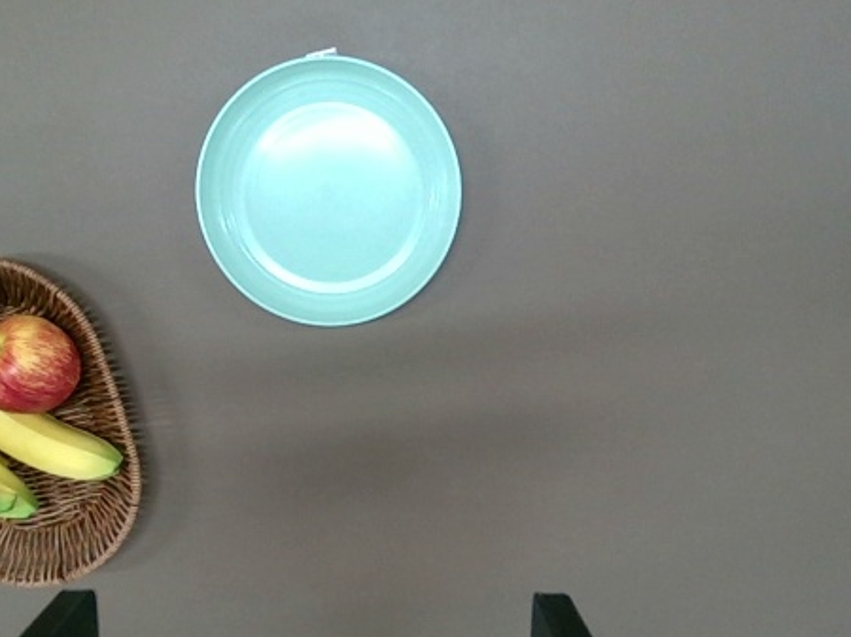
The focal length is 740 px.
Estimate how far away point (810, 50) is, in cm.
53.3
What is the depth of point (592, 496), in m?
0.605
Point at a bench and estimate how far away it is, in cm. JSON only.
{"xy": [736, 344], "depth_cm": 57.7}
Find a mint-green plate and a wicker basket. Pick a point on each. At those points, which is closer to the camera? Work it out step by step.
Mint-green plate: at (329, 188), depth: about 56.3 cm
Wicker basket: at (46, 522), depth: about 62.5 cm
Comparison: 56.3 < 62.5
Answer: mint-green plate
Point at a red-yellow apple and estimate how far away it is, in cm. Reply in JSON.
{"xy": [23, 361], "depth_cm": 53.3}
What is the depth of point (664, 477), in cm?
60.0
